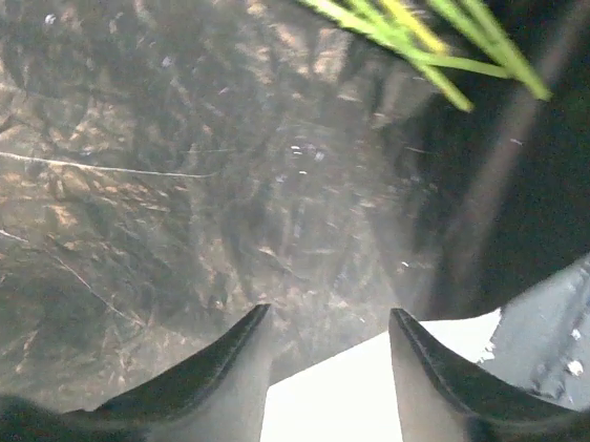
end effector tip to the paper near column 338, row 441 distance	21.2 centimeters
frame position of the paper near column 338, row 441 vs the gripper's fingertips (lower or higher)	lower
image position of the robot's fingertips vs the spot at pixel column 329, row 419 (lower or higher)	higher
